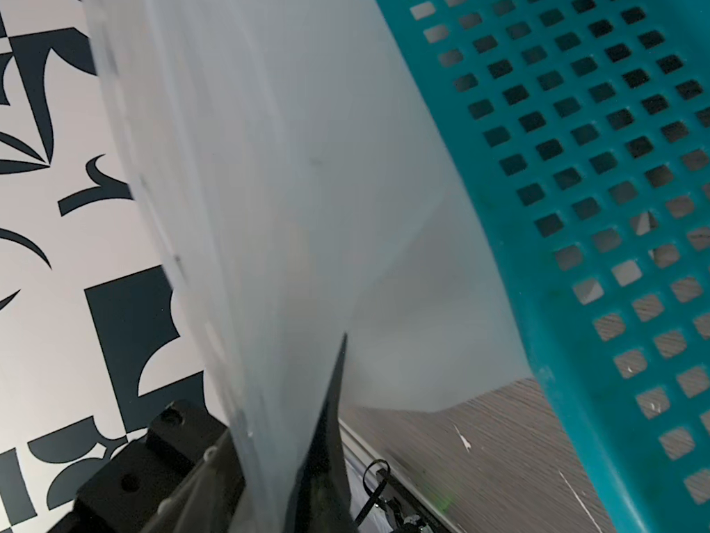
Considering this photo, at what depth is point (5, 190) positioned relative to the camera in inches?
21.43

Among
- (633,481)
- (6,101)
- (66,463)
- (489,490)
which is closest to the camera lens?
(633,481)

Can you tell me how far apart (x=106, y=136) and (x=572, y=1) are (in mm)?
597

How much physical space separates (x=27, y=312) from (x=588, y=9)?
0.668 m

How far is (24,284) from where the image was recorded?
566mm

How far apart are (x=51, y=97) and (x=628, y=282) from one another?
663 millimetres

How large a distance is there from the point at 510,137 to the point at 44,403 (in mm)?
673

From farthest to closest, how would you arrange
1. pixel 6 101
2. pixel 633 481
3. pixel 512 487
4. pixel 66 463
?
pixel 66 463 > pixel 6 101 > pixel 512 487 > pixel 633 481

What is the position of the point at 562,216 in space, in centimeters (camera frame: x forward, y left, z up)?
(15.8, -6.4, 1.6)

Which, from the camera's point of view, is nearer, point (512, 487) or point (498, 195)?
point (498, 195)

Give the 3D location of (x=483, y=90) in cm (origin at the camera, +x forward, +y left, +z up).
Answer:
(16.6, -4.3, 5.7)

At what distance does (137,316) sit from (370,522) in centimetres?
44.1

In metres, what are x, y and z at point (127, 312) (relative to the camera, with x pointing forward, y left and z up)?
(0.632, 0.326, -0.060)

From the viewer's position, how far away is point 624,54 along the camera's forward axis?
0.181 m

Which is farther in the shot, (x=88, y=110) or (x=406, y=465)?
(x=88, y=110)

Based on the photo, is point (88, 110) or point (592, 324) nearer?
point (592, 324)

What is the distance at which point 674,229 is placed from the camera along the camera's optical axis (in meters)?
0.161

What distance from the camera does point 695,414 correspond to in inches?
5.76

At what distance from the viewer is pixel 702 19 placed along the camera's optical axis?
0.179m

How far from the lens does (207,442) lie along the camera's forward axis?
16.3cm

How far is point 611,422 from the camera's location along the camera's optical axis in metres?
0.142

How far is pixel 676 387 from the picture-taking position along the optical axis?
0.147 meters

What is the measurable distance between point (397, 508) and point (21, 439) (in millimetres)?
491
